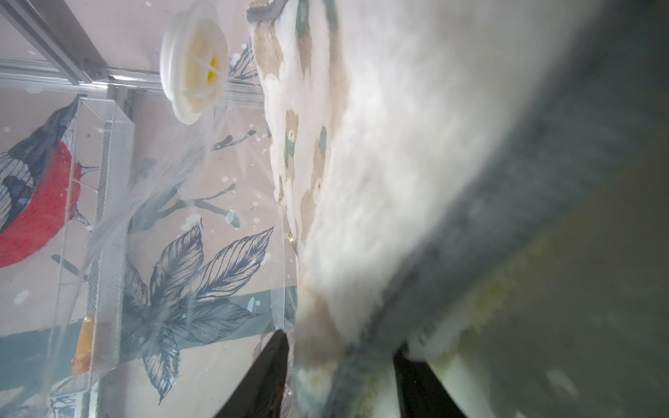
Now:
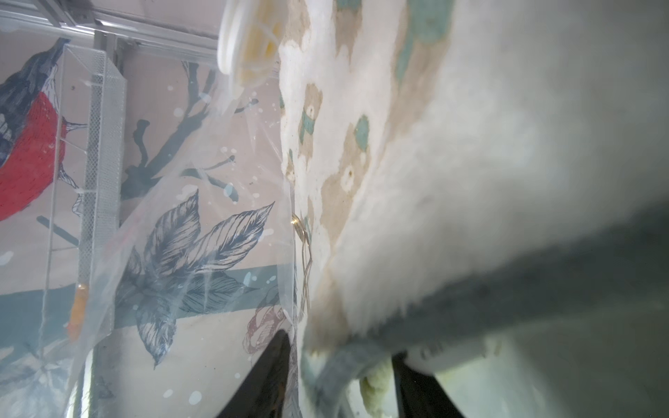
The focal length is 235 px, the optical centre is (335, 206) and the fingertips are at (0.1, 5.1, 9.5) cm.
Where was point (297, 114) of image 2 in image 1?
[282, 140]
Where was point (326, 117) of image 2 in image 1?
[301, 138]
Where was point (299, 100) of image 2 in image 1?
[282, 127]
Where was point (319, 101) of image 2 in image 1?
[296, 124]
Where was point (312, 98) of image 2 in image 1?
[291, 123]
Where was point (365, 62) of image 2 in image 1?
[317, 77]
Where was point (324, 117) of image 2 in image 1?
[300, 138]
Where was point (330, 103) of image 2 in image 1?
[303, 124]
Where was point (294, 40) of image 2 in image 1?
[272, 74]
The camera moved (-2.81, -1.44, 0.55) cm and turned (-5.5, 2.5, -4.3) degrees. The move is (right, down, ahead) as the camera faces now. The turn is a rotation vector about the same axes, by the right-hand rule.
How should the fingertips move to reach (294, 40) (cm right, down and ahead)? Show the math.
In image 1: (272, 74)
Lens distortion: small
Corrected for the turn = (272, 74) rotated by (5.5, -2.5, 4.3) degrees = (268, 35)
Shift in x = 268 − 294 = -26 px
Pixels from centre = 268 − 335 = -67 px
Depth = (focal length × move right − pixels from centre × move ahead) ÷ shift = (235 × (-2.81) − (-67) × 0.55) ÷ (-26) = (-660.35 − (-36.85)) ÷ (-26) = -623.5 ÷ (-26) = 24.0 cm
Right of the camera ≈ -4.2 cm
Down from the camera ≈ -15.8 cm
From the fingertips = (right, down, depth) − fingertips = (-4.2, -15.8, 24.0) − (0.1, 5.1, 9.5) = (-4.3, -20.9, 14.5) cm
Would the fingertips close on that exact spot? no
